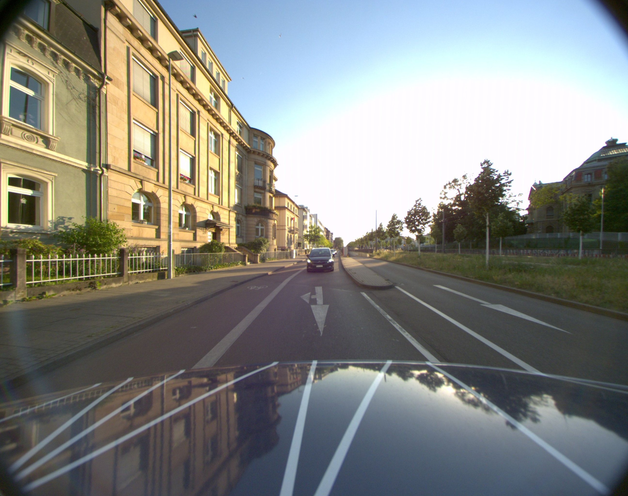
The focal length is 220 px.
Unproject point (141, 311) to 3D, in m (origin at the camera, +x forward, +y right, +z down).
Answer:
(5.64, -4.45, 1.55)

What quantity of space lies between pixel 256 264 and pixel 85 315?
1512cm

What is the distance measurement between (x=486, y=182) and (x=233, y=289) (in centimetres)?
1343

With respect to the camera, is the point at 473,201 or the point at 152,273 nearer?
the point at 152,273

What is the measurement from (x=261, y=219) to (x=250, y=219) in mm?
1325

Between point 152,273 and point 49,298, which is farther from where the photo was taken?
point 152,273

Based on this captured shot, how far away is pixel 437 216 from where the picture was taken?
6770 cm

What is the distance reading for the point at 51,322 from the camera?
465 centimetres

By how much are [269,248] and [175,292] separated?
2075 cm

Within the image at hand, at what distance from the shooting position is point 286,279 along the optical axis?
12237 millimetres

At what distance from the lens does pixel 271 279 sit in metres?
12.3

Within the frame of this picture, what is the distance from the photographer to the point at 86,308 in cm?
563

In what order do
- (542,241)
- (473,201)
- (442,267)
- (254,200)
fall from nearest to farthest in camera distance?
(473,201)
(442,267)
(254,200)
(542,241)

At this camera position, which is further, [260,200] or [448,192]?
[448,192]

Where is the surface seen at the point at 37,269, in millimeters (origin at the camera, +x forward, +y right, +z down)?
(5793, -7296, 491)

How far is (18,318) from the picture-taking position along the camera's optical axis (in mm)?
4787

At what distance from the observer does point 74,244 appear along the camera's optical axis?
9.00 meters

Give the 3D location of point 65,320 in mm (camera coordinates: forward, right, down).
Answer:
(4797, -5437, 1521)

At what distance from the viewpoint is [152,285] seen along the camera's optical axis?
8.98 m

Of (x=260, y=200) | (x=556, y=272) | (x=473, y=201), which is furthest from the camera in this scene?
(x=260, y=200)

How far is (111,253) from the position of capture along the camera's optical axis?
32.2 feet

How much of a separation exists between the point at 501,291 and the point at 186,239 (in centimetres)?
1863

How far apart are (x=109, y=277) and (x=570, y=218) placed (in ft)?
110
